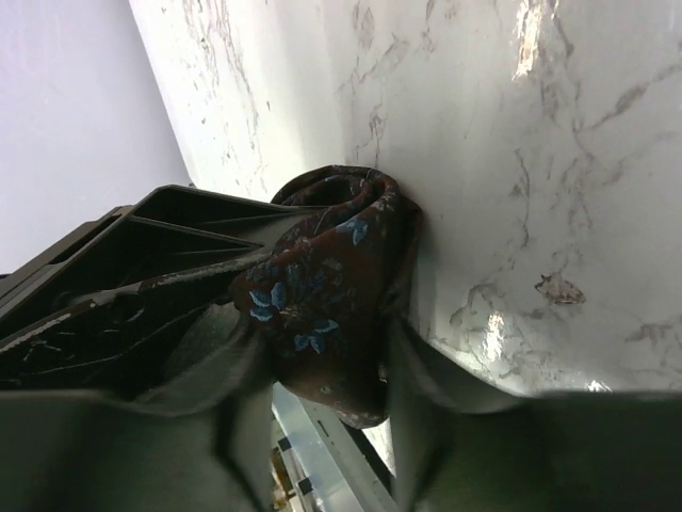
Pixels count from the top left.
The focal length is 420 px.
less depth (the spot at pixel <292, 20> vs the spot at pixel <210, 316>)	spot at pixel <210, 316>
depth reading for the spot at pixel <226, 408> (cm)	6.7
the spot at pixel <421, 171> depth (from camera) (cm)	12.9
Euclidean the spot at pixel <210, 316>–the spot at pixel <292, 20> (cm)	12.3
